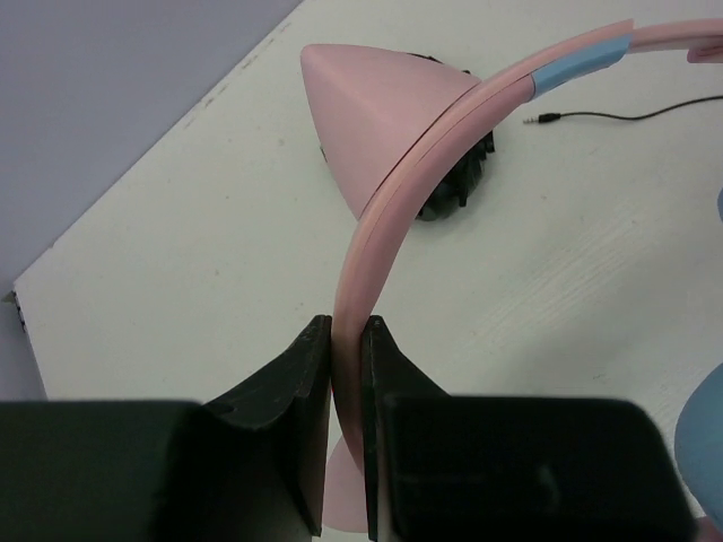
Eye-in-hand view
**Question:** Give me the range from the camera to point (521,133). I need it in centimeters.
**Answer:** ~43.7 centimeters

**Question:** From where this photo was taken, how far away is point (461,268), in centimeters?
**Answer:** ~42.8 centimeters

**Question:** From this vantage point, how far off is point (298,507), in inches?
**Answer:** ~2.9 inches

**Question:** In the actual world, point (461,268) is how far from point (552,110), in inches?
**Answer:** ~7.1 inches

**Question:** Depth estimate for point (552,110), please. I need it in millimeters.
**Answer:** ~431 millimeters

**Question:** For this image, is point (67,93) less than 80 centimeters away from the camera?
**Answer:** yes

